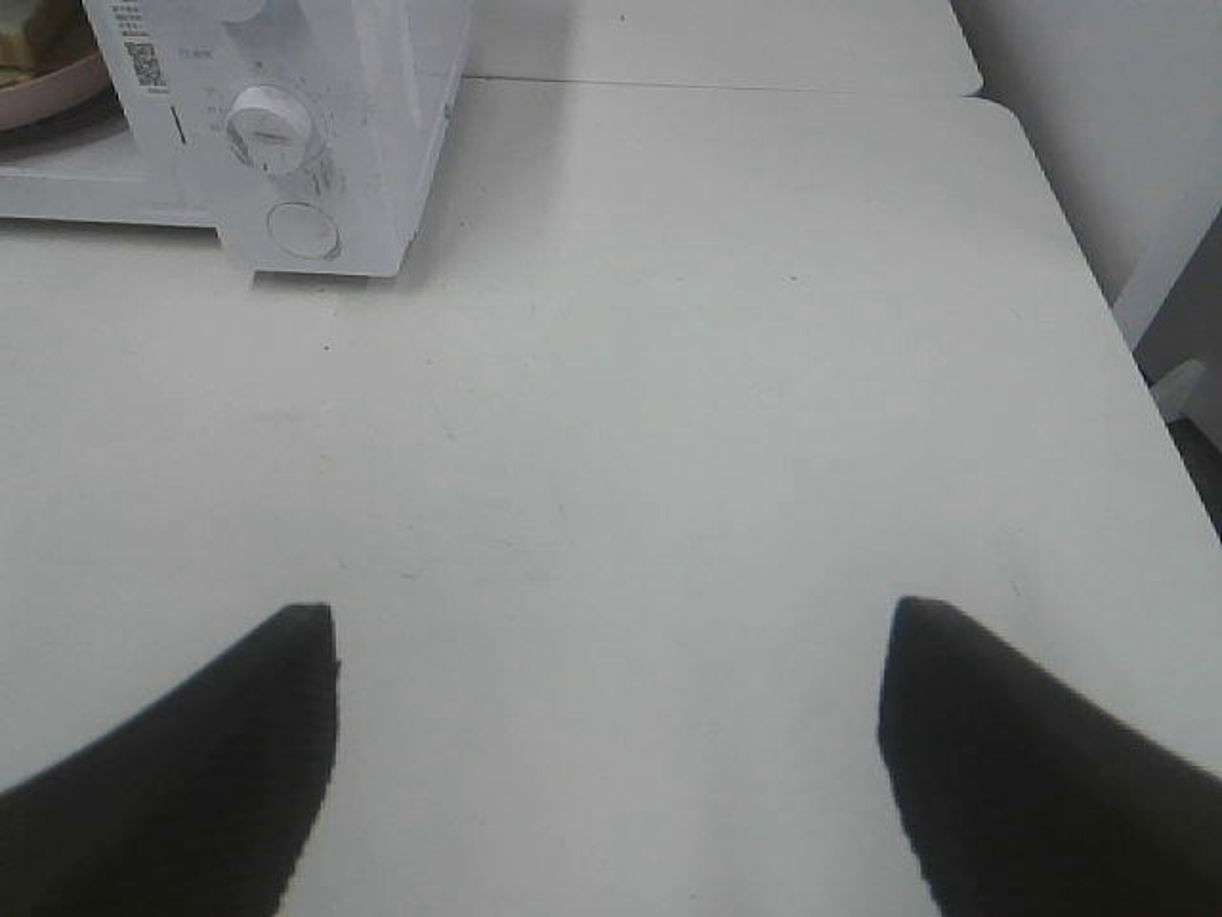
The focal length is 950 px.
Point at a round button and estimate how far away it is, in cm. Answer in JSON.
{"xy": [302, 230], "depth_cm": 49.8}
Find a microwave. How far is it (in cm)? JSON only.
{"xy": [270, 123], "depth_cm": 43.4}
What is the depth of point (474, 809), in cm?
34.9
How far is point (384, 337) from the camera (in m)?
0.51
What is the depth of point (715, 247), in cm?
57.0
